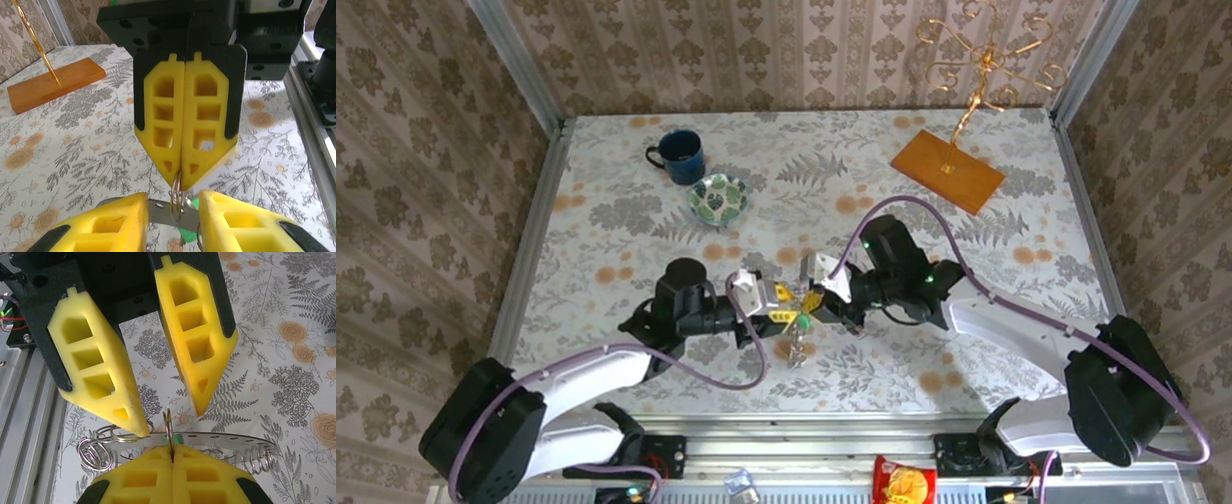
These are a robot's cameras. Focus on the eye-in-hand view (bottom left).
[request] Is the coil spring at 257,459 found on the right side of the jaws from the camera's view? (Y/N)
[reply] Y
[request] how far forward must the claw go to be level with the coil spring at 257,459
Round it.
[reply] That'd be 0.09 metres.
